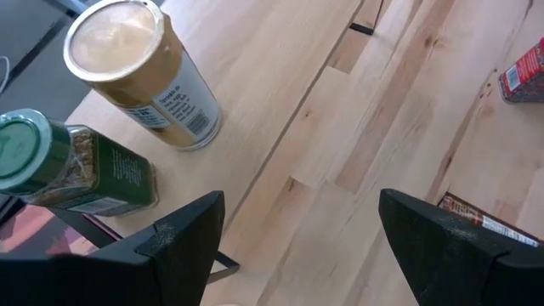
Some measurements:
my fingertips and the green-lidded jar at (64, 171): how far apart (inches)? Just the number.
5.0
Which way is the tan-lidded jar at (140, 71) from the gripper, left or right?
left
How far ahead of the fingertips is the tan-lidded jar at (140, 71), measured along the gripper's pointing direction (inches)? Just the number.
2.0
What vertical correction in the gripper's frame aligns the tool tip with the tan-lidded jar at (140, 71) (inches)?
up by 1.9
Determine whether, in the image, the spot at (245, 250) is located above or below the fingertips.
below
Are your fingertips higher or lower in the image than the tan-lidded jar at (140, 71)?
lower
